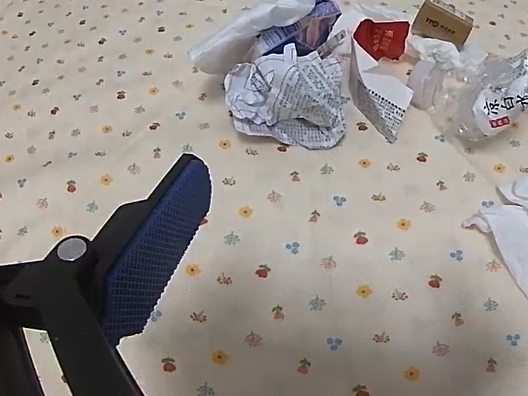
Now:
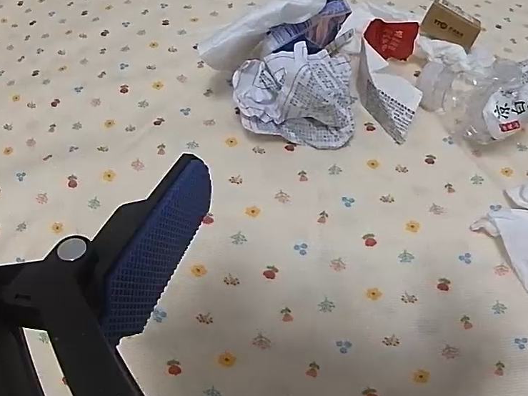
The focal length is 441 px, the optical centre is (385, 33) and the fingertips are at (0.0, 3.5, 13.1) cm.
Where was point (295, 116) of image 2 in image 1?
[286, 118]
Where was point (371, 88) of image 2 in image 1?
[361, 88]
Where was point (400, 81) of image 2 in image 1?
[391, 80]
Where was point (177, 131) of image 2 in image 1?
[172, 135]
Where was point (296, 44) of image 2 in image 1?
[285, 47]
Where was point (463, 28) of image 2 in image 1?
[455, 26]
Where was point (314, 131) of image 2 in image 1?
[306, 131]
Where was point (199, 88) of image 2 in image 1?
[194, 93]
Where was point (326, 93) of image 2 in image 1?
[316, 94]
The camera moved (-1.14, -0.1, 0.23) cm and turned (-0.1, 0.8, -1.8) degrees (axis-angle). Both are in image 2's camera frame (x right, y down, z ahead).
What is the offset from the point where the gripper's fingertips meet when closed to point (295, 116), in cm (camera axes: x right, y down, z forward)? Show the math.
Match in image 1: (286, 118)
Lens distortion: small
Without the rotation = (286, 118) rotated by (0.1, -0.8, 1.8) degrees = (277, 114)
Disparity in x = 277 - 295 = -18 px
Pixels from centre = 277 - 385 = -108 px
Depth = (focal length × move right - pixels from centre × move ahead) / disparity = (441 × (-1.14) - (-108) × 0.23) / (-18) = (-502.74 - (-24.84)) / (-18) = -477.9 / (-18) = 26.5 cm
Right of the camera ≈ -5.5 cm
Down from the camera ≈ 5.2 cm
From the fingertips = (right, down, depth) - fingertips = (-5.5, 5.2, 26.5) - (0.0, 3.5, 13.1) = (-5.5, 1.7, 13.4) cm
Is that point where the fingertips would close? no
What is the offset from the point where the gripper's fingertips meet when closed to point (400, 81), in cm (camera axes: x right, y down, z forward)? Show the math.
Match in image 1: (391, 80)
Lens distortion: small
Without the rotation = (391, 80) rotated by (0.1, -0.8, 1.8) degrees = (383, 79)
Disparity in x = 383 - 400 = -17 px
Pixels from centre = 383 - 385 = -2 px
Depth = (focal length × move right - pixels from centre × move ahead) / disparity = (441 × (-1.14) - (-2) × 0.23) / (-17) = (-502.74 - (-0.46)) / (-17) = -502.28 / (-17) = 29.5 cm
Right of the camera = (x - centre x) × depth / focal length = (400 - 385) × 29.5 / 441 = 1.0 cm
Down from the camera = (y - centre y) × depth / focal length = (81 - 33) × 29.5 / 441 = 3.2 cm
From the fingertips = (right, down, depth) - fingertips = (1.0, 3.2, 29.5) - (0.0, 3.5, 13.1) = (1.0, -0.3, 16.4) cm
Is that point where the fingertips would close? no
